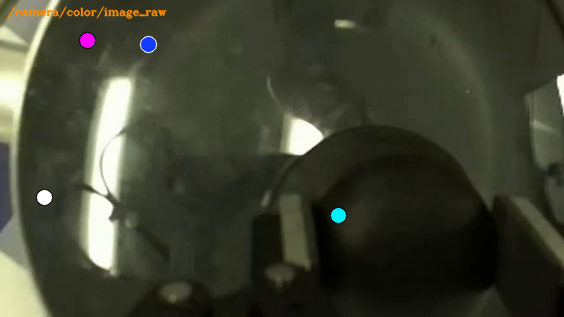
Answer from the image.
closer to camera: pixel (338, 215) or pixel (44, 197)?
Pixel (338, 215)
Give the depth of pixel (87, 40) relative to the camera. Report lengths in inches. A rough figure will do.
Approximately 9 in
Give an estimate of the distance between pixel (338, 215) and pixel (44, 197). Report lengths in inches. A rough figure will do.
Approximately 4 in
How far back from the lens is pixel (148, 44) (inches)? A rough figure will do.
Approximately 9 in
